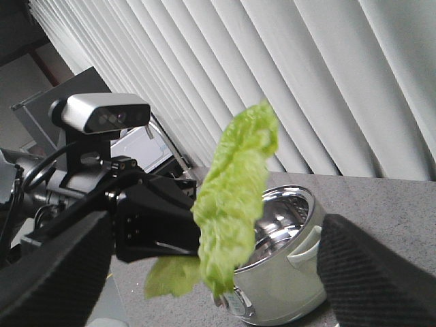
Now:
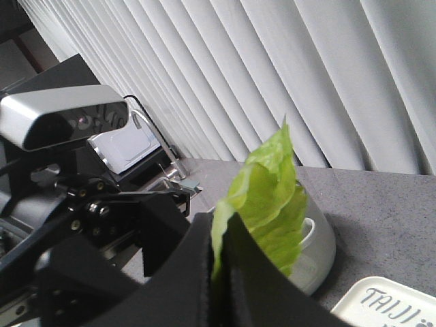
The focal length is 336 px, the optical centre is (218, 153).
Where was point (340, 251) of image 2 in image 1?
hidden
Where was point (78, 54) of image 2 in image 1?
[92, 67]
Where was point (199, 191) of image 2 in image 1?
hidden
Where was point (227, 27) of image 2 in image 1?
[235, 40]
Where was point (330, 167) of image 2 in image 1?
[340, 174]
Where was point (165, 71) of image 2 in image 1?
[177, 83]
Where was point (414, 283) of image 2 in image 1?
hidden
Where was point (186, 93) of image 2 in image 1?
[197, 104]
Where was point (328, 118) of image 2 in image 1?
[337, 127]
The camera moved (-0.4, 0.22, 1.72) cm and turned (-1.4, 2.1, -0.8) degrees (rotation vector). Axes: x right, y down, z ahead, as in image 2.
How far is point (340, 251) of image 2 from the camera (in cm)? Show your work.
In image 1: hidden, so can't triangulate
Estimated depth ≈ 63.3 cm
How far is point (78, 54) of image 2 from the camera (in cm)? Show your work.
In image 1: (92, 67)
Lens distortion: small
Without the rotation = (92, 67) rotated by (1.4, -2.1, 0.8) degrees = (78, 55)
Parallax in y = 55 - 54 = 1 px, too small to triangulate
Estimated depth ≈ 198.4 cm
